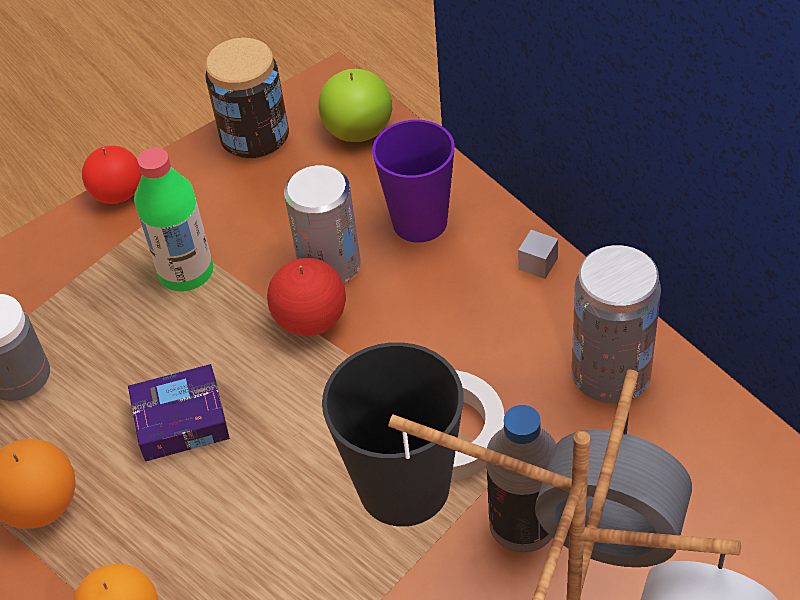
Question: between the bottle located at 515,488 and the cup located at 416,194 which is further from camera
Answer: The cup

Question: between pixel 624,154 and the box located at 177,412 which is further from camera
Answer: Pixel 624,154

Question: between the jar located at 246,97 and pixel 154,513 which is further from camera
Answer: The jar located at 246,97

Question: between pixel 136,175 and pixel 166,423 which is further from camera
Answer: Pixel 136,175

